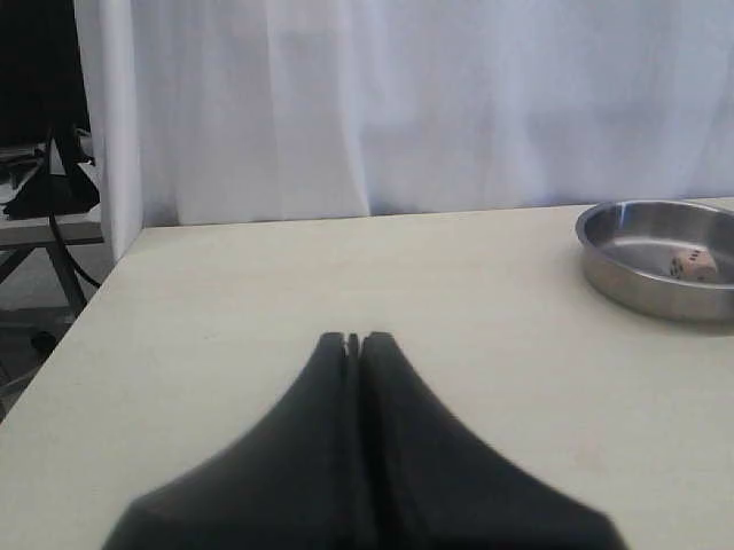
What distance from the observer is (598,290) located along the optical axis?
0.524m

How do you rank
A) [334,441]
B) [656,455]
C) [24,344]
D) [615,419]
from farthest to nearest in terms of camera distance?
[24,344], [615,419], [656,455], [334,441]

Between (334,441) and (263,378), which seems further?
(263,378)

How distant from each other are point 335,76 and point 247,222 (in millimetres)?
214

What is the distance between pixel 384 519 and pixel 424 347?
40.6 centimetres

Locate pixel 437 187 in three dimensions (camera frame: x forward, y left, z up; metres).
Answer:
(0.697, -0.090, 0.077)

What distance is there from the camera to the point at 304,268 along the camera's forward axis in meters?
0.596

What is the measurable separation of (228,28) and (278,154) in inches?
5.69

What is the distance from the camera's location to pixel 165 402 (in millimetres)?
422

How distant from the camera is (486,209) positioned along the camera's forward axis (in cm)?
70.8

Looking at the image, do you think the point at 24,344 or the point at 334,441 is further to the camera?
the point at 24,344

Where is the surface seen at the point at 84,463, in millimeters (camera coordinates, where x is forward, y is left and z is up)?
(373, 183, -140)

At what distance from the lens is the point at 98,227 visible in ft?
2.507

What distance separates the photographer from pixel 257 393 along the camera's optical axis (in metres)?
0.423

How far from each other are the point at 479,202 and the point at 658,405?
14.24 inches

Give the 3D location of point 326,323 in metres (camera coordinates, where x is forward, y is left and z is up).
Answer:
(0.500, 0.034, -0.066)

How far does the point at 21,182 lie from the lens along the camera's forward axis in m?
0.911

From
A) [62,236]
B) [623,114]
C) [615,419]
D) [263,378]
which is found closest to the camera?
[615,419]

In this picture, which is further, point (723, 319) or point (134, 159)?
point (134, 159)

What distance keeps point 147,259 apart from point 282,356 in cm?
26.0

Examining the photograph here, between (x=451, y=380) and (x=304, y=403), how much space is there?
35.5cm

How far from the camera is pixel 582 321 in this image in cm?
48.4

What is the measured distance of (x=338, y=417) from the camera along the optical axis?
0.081 m
